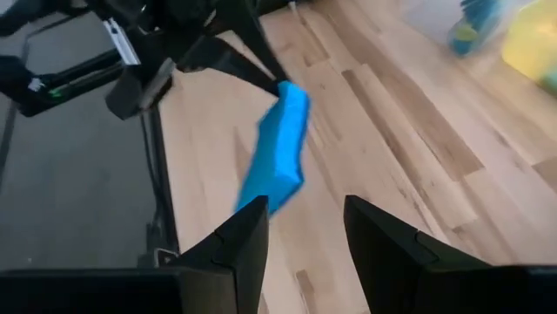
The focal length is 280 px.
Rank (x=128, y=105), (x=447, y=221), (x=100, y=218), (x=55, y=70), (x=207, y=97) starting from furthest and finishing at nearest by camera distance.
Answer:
(x=55, y=70) > (x=207, y=97) > (x=100, y=218) > (x=447, y=221) > (x=128, y=105)

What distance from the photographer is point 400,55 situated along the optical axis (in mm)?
452

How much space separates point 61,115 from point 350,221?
678 millimetres

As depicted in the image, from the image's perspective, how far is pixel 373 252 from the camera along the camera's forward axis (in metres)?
0.079

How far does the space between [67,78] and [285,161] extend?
665 mm

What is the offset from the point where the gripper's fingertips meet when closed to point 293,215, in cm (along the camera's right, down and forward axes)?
(0.2, 5.7, 25.9)

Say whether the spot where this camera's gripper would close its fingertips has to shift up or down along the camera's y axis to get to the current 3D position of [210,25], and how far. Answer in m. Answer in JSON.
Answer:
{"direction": "up", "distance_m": 0.108}

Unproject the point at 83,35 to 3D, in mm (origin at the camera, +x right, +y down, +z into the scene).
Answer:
(-482, -292, 672)

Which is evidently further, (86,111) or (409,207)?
(86,111)

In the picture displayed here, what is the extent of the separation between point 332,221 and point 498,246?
0.180 metres

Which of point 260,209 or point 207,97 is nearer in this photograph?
point 260,209

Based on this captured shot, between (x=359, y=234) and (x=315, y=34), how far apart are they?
1.630ft

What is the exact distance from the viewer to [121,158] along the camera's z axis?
0.476 metres

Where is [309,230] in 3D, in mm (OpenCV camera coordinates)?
(31, 92, 355)

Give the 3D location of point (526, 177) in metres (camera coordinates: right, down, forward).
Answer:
(0.284, 0.024, 0.329)

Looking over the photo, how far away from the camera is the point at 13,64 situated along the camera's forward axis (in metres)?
0.524

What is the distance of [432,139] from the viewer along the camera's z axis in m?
0.375

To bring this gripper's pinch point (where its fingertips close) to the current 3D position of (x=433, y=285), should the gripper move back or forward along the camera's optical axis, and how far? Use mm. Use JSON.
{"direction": "back", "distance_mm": 55}

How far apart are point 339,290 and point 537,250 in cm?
21.1

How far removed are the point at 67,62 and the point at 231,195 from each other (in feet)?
1.799

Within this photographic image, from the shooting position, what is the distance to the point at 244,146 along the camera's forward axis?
436mm

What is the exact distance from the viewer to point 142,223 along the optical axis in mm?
396

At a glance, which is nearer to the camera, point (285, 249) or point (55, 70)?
point (285, 249)

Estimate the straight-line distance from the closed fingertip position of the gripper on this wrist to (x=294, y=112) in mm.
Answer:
85

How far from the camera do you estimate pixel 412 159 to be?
368mm

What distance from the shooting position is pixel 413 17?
483mm

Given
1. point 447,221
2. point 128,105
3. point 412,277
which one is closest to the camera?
point 412,277
